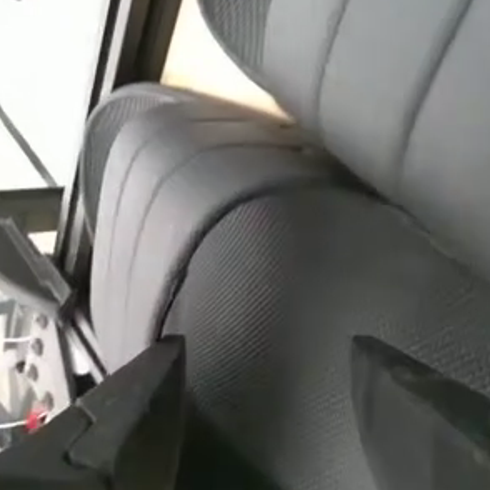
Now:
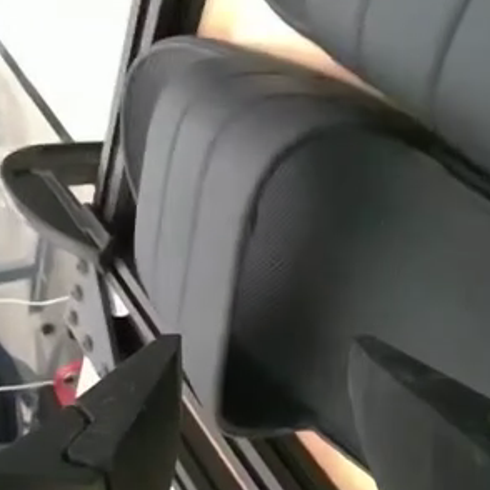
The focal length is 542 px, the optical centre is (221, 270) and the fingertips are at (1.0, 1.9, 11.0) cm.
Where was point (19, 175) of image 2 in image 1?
out of view
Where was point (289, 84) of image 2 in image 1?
[248, 131]
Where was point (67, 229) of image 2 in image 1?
[25, 281]
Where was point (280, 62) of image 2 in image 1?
[242, 109]
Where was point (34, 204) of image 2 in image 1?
out of view
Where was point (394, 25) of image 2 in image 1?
[359, 83]
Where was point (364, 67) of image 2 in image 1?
[322, 127]
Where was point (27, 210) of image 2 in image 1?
out of view
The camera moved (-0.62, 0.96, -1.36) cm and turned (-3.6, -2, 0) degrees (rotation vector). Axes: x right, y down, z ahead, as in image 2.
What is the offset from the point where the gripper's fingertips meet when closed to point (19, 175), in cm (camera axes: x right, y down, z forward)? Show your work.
Same point in image 1: out of view, so can't triangulate
Depth ≈ 29.0 cm
Right of the camera = (x - centre x) * depth / focal length = (19 - 221) * 29.0 / 542 = -10.8 cm
Down from the camera = (y - centre y) * depth / focal length = (175 - 270) * 29.0 / 542 = -5.1 cm
Offset = (right, down, depth) - fingertips = (-10.8, -5.1, 29.0) - (1.0, 1.9, 11.0) = (-11.8, -7.0, 18.0) cm
If I closed now, would that point be between the fingertips? no
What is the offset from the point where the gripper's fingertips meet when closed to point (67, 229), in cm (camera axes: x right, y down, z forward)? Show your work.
Same point in image 1: (25, 281)
Lens distortion: small
With the camera's turn undone = (25, 281) rotated by (3.6, 2, 0) degrees = (46, 247)
Disparity in x = 46 - 67 = -21 px
Pixels from centre = 46 - 221 = -175 px
Depth = (focal length * move right - pixels from centre * move ahead) / disparity = (542 * (-0.62) - (-175) * (-1.36)) / (-21) = (-336.04 - 238) / (-21) = -574.04 / (-21) = 27.3 cm
Right of the camera = (x - centre x) * depth / focal length = (67 - 221) * 27.3 / 542 = -7.8 cm
Down from the camera = (y - centre y) * depth / focal length = (229 - 270) * 27.3 / 542 = -2.1 cm
Offset = (right, down, depth) - fingertips = (-7.8, -2.1, 27.3) - (1.0, 1.9, 11.0) = (-8.8, -4.0, 16.3) cm
If I closed now, would that point be between the fingertips? no
